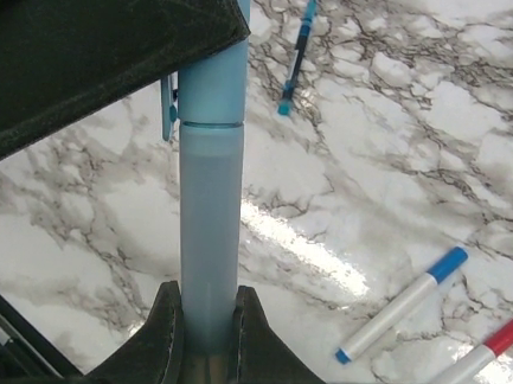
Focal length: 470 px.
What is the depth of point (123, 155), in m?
0.44
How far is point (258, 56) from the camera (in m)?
0.43
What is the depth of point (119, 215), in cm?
42.6
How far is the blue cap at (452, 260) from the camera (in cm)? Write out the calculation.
Physical size ≈ 3.0 cm
Endpoints: (433, 277), (463, 251)
Apparent size = √((463 − 433)² + (277 − 251)²) = 40 px
Depth = focal length × physical size ÷ apparent size = 470 × 3.0 ÷ 40 = 35.2 cm
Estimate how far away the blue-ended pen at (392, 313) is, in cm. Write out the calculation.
Physical size ≈ 12.2 cm
Endpoints: (338, 360), (464, 251)
Apparent size = √((464 − 338)² + (360 − 251)²) = 167 px
Depth = focal length × physical size ÷ apparent size = 470 × 12.2 ÷ 167 = 34.3 cm
